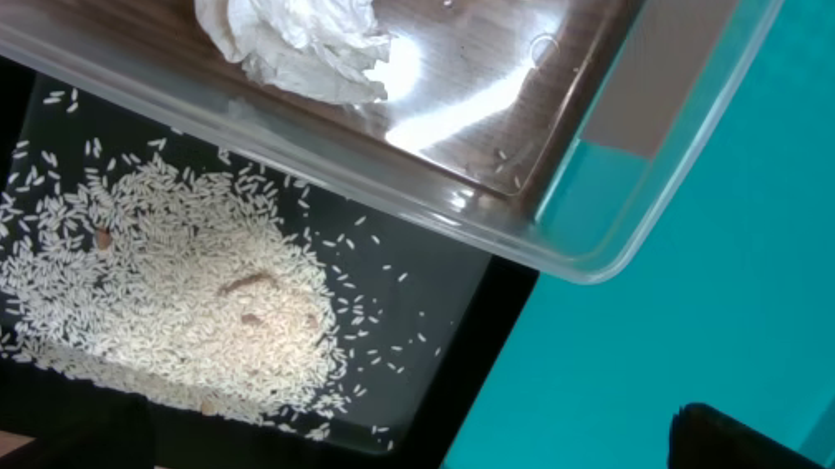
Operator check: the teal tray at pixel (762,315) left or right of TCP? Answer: right
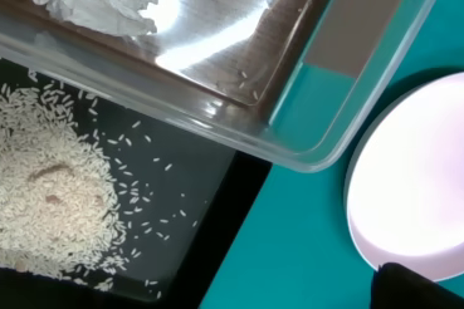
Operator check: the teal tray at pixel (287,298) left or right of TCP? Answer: right
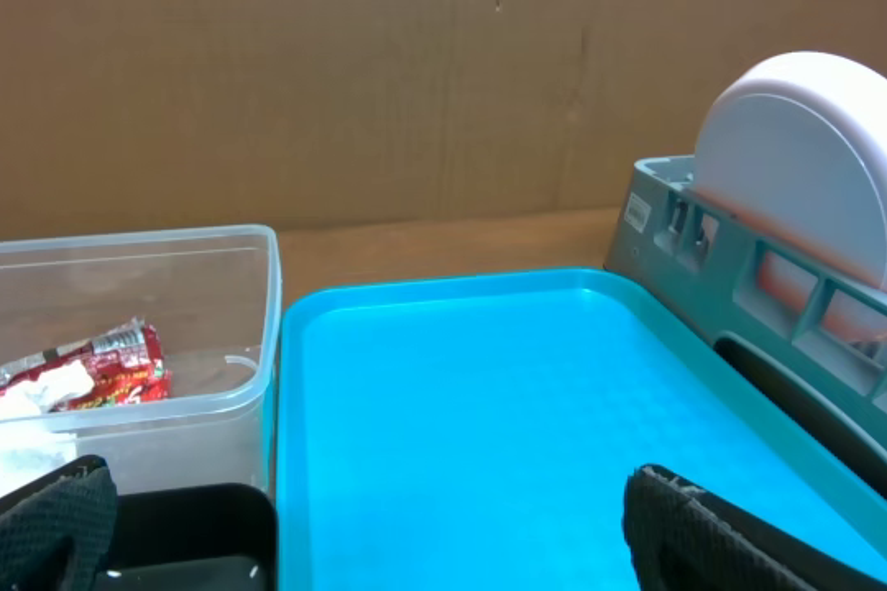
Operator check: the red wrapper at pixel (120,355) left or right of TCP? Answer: left
